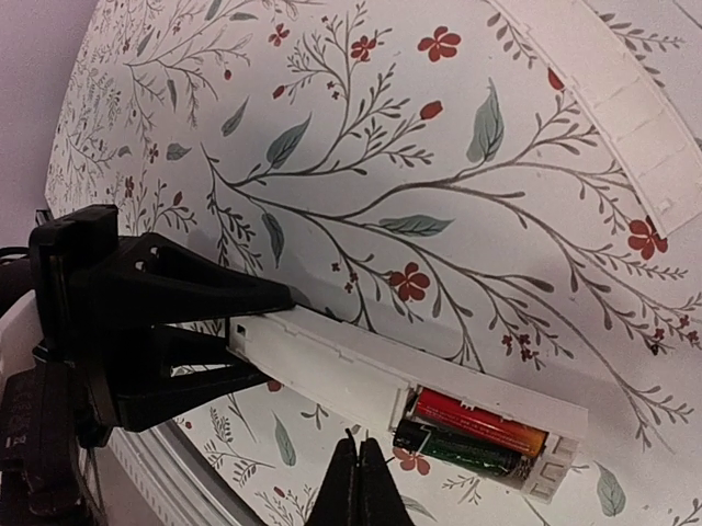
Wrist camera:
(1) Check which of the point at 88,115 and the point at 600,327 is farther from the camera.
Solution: The point at 88,115.
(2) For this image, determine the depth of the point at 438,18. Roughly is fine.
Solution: 5in.
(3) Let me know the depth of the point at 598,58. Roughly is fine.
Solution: 4in.
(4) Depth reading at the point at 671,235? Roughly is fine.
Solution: 4in.
